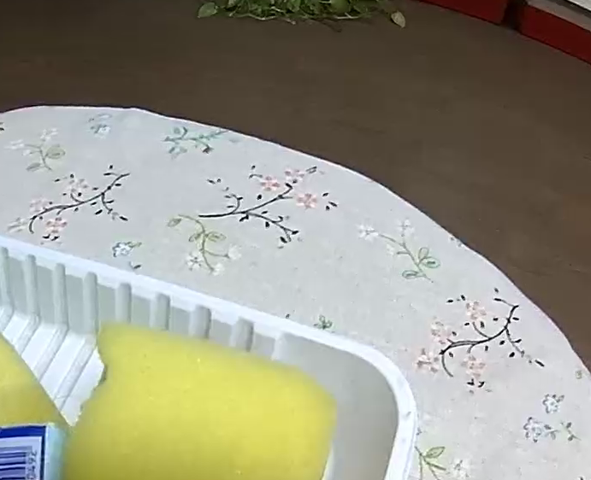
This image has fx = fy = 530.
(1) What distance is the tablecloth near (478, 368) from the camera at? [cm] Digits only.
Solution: 20.5
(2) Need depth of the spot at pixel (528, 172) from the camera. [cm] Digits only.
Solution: 106.5
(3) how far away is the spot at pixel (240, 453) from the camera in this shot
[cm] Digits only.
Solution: 9.9
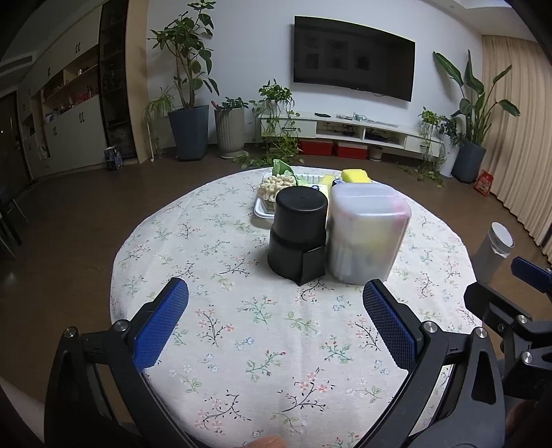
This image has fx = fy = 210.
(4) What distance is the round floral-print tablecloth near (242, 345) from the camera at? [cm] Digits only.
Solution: 21.8
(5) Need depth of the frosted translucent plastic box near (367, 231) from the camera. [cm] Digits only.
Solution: 24.2
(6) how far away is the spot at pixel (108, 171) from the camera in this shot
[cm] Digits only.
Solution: 196.1
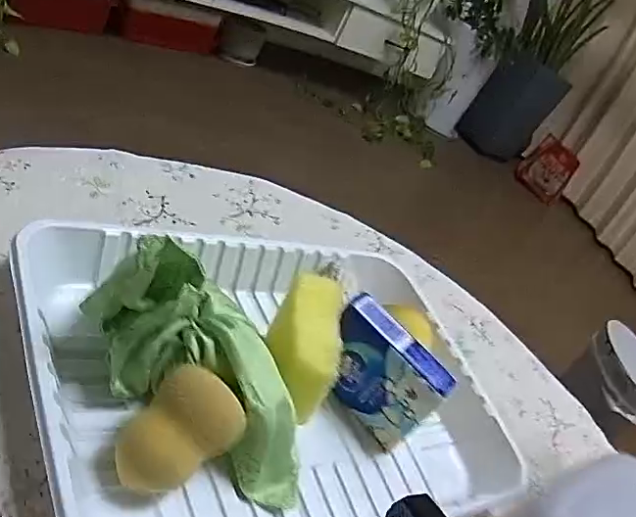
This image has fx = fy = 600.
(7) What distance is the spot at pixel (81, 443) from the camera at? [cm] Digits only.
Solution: 23.7
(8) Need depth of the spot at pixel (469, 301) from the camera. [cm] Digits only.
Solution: 53.2
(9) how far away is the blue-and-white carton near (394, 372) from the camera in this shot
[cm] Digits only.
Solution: 31.9
